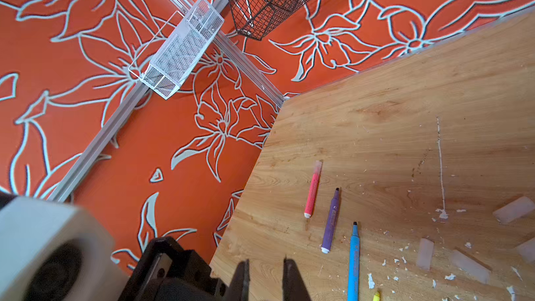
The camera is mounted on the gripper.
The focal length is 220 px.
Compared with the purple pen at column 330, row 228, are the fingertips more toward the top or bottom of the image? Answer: The fingertips are closer to the bottom edge than the purple pen at column 330, row 228.
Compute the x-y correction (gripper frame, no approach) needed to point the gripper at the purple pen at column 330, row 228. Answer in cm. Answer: It's 12.7 centimetres to the right and 24.1 centimetres down in the gripper's frame.
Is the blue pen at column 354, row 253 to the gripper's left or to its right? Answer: Confirmed: right.
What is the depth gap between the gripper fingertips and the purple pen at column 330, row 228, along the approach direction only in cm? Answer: Something like 25.1 centimetres.
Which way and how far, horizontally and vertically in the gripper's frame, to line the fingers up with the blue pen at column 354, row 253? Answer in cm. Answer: Aligning the claw with the blue pen at column 354, row 253 in the gripper frame takes 14.9 centimetres to the right and 22.9 centimetres down.
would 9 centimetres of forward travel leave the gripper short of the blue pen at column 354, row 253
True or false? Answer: true
